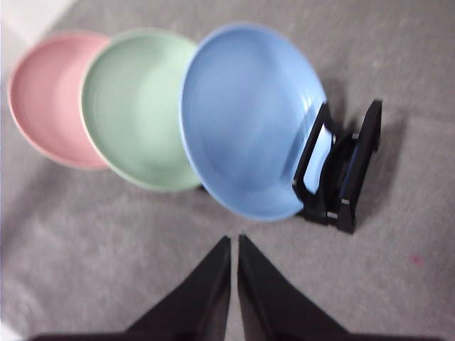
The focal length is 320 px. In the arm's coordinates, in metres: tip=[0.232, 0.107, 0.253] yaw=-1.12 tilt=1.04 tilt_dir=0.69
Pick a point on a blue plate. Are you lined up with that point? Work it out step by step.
Blue plate: pixel (253, 96)
Spot straight below the gripper: (324, 337)
Offset right in the image ≈ -0.025 m
Offset up in the image ≈ 0.228 m
Image right, in the arm's axes = (cos(yaw), sin(yaw)) = (cos(-1.12), sin(-1.12)) = (0.436, -0.900)
Image up, in the arm's axes = (-sin(yaw), cos(yaw)) = (0.900, 0.436)
Move = offset right × image right + offset up × image up = -0.025 × (0.436, -0.900) + 0.228 × (0.900, 0.436) = (0.194, 0.122) m
Target = tip + move = (0.232, 0.107) + (0.194, 0.122) = (0.426, 0.229) m
Length of the move = √(0.194² + 0.122²) = 0.229 m
Lined up (within 0.02 m)? 0.229 ≥ 0.02, so no
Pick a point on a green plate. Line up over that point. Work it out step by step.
Green plate: pixel (131, 84)
Spot straight below the gripper: (324, 337)
Offset right in the image ≈ -0.165 m
Offset up in the image ≈ 0.262 m
Image right, in the arm's axes = (cos(yaw), sin(yaw)) = (cos(-1.12), sin(-1.12)) = (0.436, -0.900)
Image up, in the arm's axes = (-sin(yaw), cos(yaw)) = (0.900, 0.436)
Move = offset right × image right + offset up × image up = -0.165 × (0.436, -0.900) + 0.262 × (0.900, 0.436) = (0.164, 0.263) m
Target = tip + move = (0.232, 0.107) + (0.164, 0.263) = (0.396, 0.370) m
Length of the move = √(0.164² + 0.263²) = 0.310 m
Lined up before the move (within 0.02 m)? 0.310 ≥ 0.02, so no
